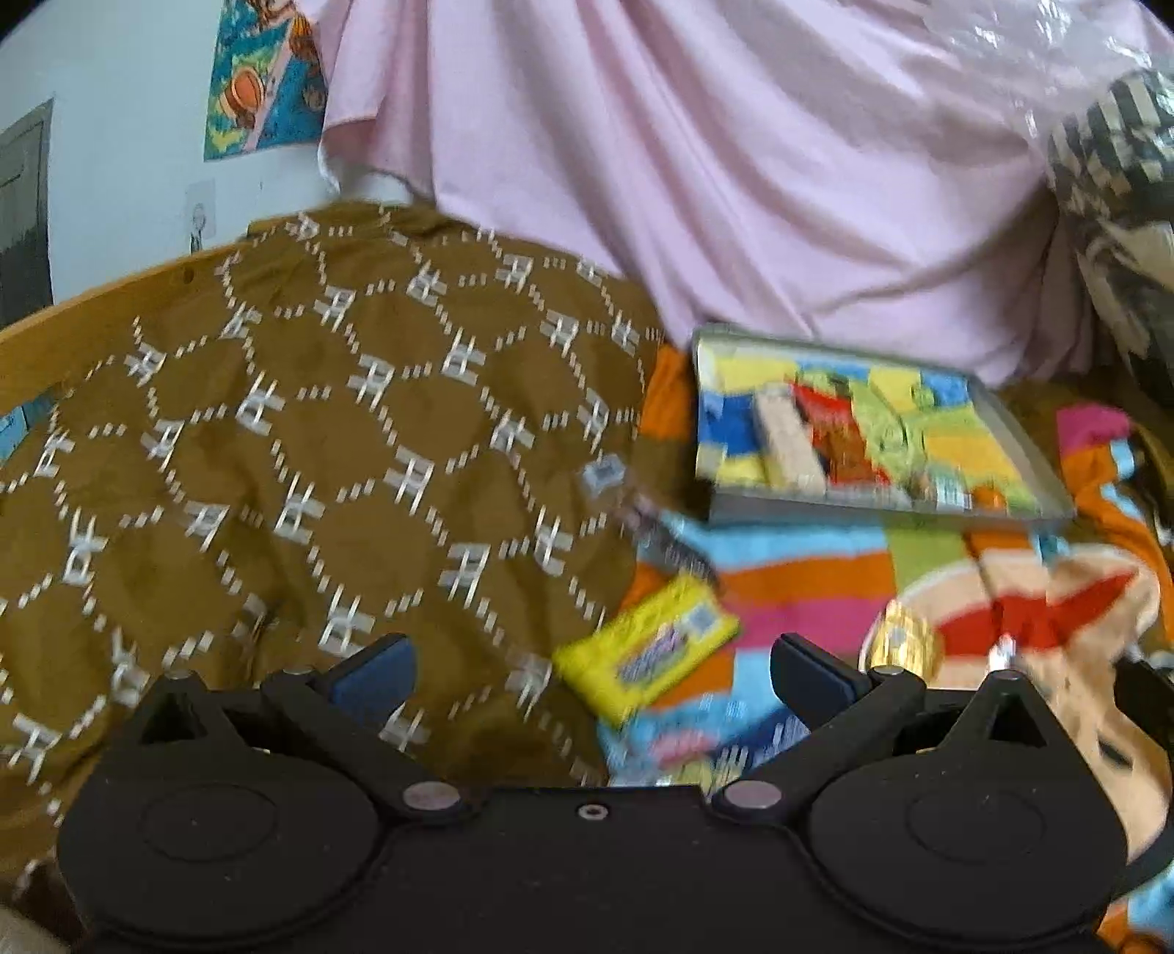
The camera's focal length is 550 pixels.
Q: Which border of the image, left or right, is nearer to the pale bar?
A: Right.
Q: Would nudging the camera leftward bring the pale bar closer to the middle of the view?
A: No.
